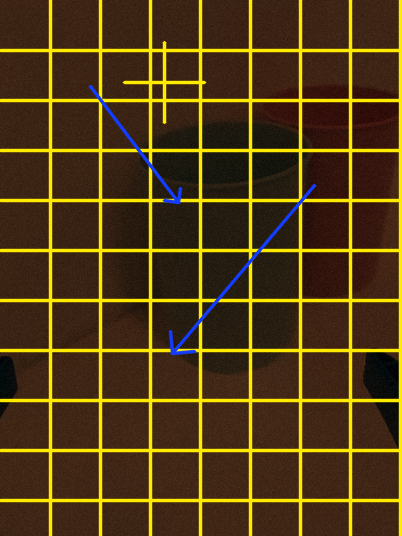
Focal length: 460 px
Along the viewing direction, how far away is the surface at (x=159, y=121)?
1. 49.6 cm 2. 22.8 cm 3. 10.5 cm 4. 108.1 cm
1
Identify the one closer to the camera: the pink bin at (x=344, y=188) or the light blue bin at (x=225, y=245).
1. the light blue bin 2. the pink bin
1
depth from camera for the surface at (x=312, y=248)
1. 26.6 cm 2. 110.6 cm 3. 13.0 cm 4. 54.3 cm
4
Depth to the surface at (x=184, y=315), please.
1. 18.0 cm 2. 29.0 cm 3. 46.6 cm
3
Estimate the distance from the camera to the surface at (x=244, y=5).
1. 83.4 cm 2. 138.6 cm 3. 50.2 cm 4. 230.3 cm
3
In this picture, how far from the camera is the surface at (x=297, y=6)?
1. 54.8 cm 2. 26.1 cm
1
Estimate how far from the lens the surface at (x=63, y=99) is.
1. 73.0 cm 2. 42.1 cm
2
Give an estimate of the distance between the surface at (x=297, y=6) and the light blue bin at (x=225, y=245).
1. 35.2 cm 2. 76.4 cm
1
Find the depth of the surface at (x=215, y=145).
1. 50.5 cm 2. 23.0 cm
1
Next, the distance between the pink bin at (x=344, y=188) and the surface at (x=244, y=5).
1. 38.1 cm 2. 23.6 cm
2
